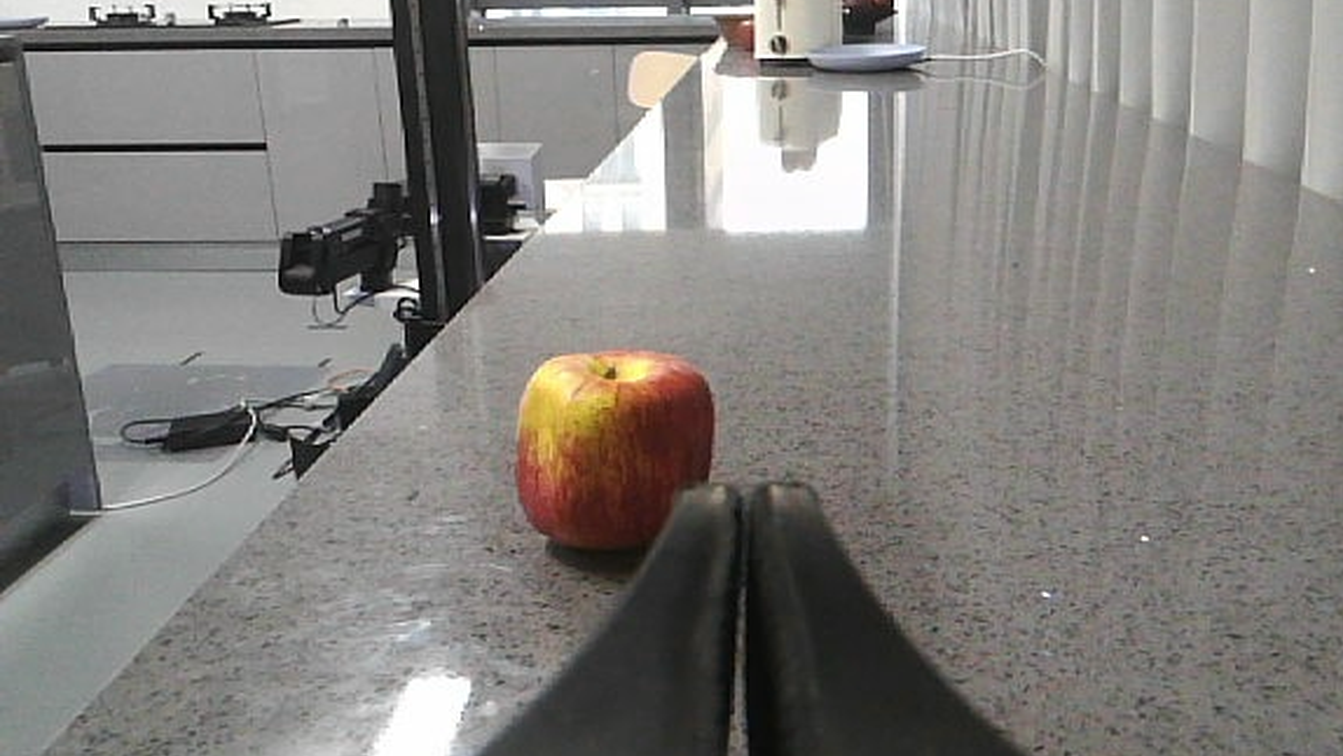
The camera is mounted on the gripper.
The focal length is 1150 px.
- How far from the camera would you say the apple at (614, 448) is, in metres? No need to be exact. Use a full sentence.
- The camera is separated from the apple at (614, 448) by 0.39 metres.
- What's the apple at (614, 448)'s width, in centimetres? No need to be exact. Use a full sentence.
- The span of the apple at (614, 448) from edge to edge is 7 centimetres.
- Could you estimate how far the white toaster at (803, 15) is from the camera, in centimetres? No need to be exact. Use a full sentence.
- The white toaster at (803, 15) is at a depth of 233 centimetres.
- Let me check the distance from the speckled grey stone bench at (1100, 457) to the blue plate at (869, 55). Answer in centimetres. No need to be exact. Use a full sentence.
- Taking depth into account, the speckled grey stone bench at (1100, 457) and the blue plate at (869, 55) are 176 centimetres apart.
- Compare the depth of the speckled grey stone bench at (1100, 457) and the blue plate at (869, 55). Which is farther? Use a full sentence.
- Of the speckled grey stone bench at (1100, 457) and the blue plate at (869, 55), the more remote from the camera is the blue plate.
